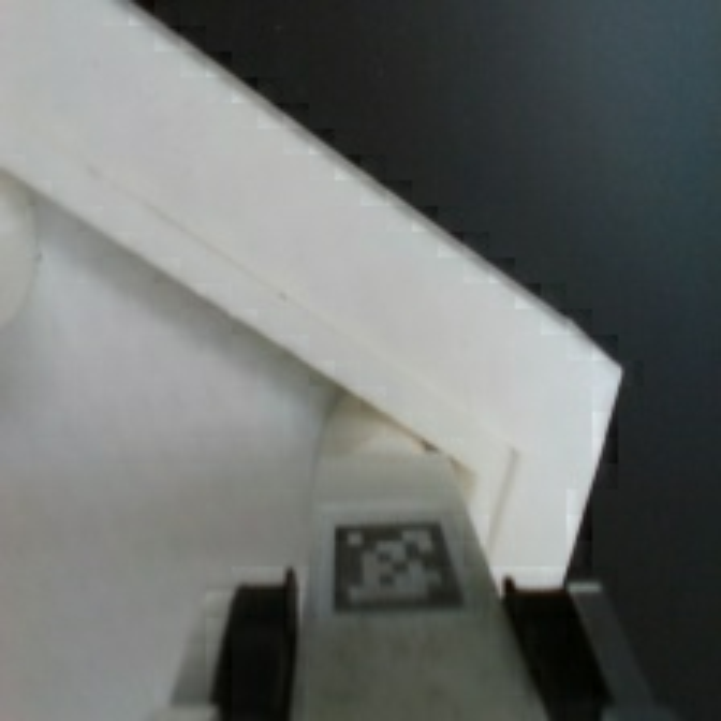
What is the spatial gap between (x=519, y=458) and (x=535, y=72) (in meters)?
0.061

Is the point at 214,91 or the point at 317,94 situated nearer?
the point at 214,91

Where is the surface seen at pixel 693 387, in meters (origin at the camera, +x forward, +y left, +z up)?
(0.161, -0.103, -0.006)

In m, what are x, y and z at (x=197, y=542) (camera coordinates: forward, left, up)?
(0.153, 0.051, -0.032)

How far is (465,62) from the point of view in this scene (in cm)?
14.0

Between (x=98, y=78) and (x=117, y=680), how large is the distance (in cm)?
10.5

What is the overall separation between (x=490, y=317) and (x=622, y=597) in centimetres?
8.9

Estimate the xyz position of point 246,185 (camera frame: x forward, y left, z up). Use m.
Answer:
(0.113, 0.027, 0.021)

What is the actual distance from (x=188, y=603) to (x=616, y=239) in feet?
0.468

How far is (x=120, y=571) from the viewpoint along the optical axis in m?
0.153

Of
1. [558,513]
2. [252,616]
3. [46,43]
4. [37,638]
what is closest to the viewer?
[252,616]

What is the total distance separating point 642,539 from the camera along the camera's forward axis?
16.7 centimetres

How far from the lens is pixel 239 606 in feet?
0.256

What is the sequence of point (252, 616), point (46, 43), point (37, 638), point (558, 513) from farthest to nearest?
point (37, 638), point (558, 513), point (46, 43), point (252, 616)

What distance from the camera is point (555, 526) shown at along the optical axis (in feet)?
0.431

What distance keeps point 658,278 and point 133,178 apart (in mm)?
146

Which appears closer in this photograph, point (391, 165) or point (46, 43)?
point (46, 43)

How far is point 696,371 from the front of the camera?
0.160 metres

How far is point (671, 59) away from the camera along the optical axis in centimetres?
14.5

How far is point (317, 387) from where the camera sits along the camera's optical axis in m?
0.149

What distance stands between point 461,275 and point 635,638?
10.9 centimetres

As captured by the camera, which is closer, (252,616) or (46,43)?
(252,616)

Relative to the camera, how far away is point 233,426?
0.149 m
